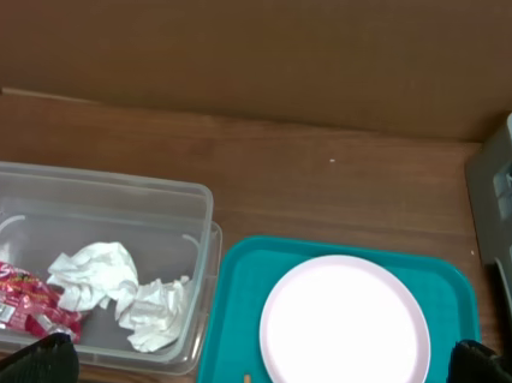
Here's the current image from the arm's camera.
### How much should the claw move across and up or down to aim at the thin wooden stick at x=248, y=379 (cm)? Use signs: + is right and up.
[-1.8, -27.3]

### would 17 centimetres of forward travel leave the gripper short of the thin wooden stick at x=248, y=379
Yes.

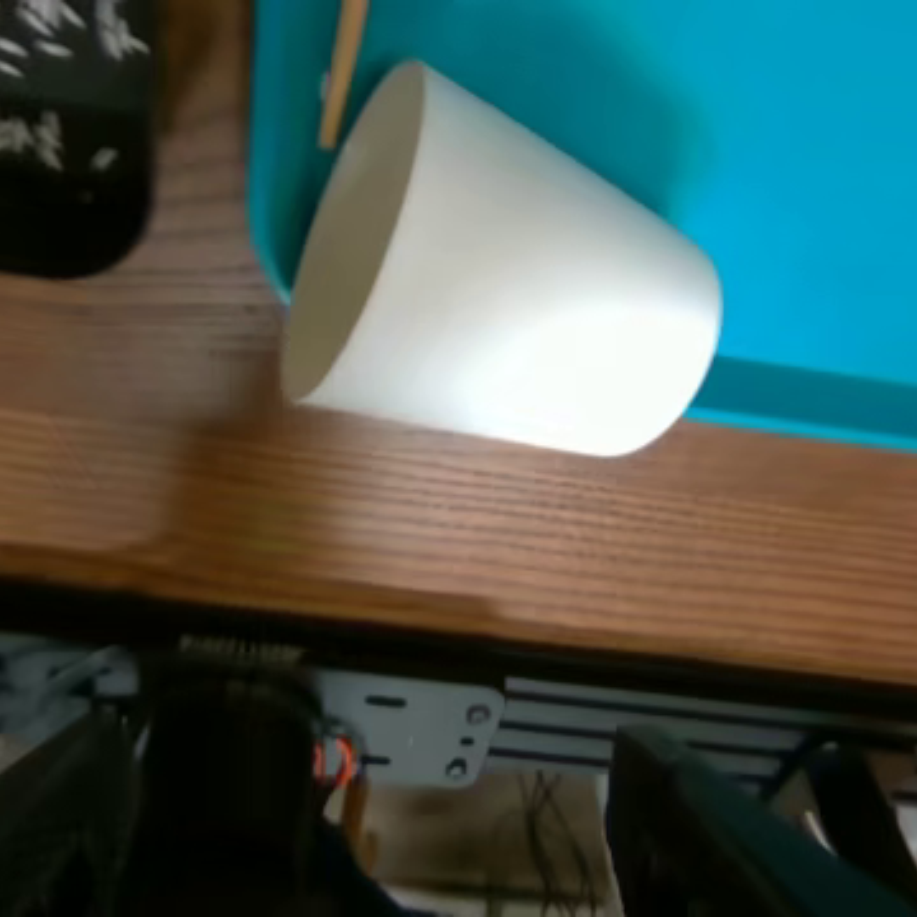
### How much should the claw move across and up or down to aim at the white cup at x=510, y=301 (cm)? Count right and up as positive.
[2.7, 3.0]

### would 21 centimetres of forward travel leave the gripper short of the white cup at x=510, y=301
No.

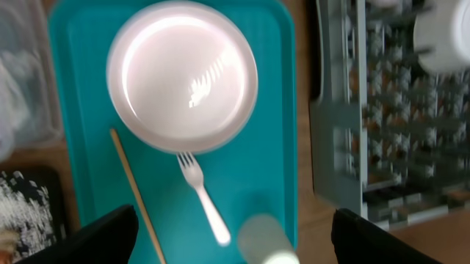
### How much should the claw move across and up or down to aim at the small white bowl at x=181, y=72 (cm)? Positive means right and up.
[-7.1, 0.4]

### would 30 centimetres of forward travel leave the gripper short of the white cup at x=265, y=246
No.

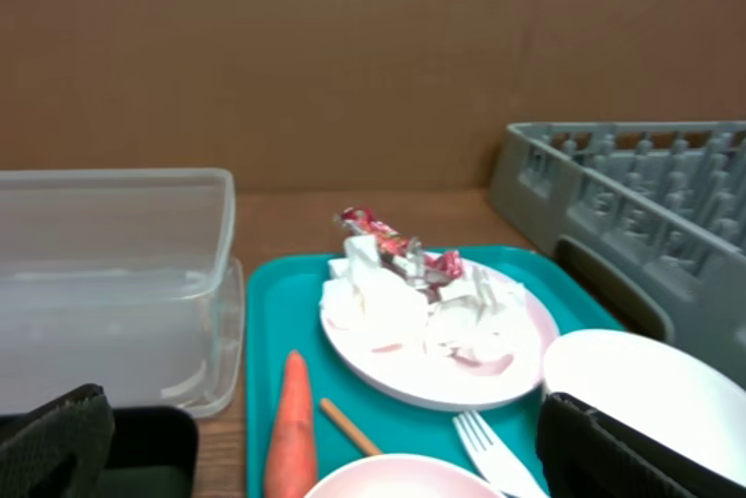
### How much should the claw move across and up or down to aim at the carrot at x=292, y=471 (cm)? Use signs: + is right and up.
[-1.7, -13.7]

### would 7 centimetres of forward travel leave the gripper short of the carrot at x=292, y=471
Yes.

